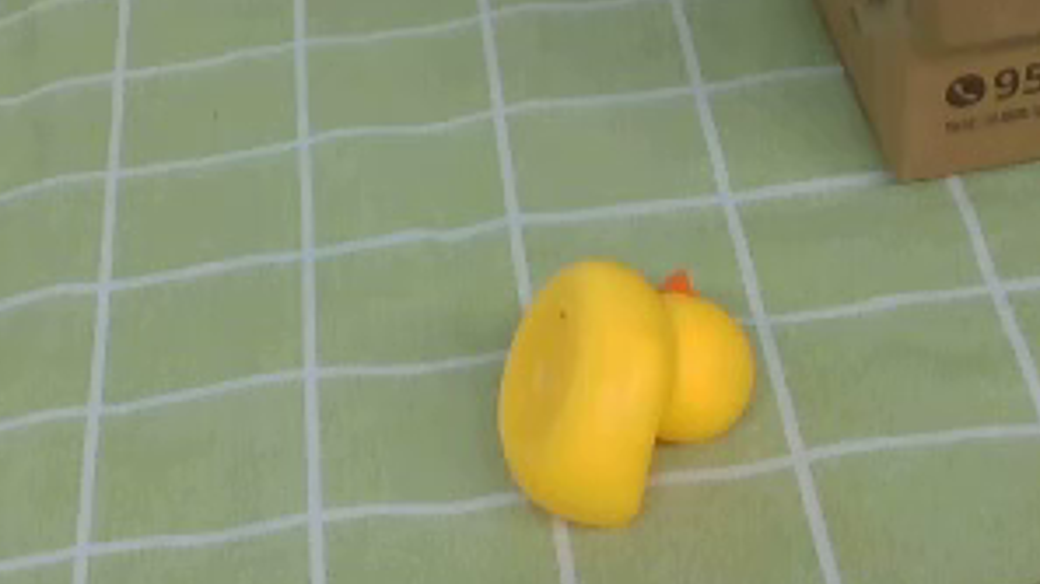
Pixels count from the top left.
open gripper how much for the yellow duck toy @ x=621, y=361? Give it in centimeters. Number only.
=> 5.1
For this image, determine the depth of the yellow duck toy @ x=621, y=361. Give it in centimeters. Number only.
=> 40.0
